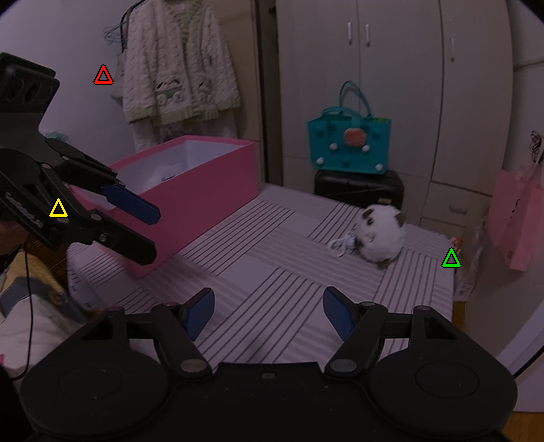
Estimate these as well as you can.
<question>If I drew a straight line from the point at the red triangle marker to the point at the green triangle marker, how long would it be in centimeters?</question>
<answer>It's about 172.1 centimetres.</answer>
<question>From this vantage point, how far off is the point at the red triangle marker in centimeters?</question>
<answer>It's roughly 102.0 centimetres from the lens.</answer>
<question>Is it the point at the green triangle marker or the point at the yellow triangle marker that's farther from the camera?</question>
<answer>Farther: the point at the green triangle marker</answer>
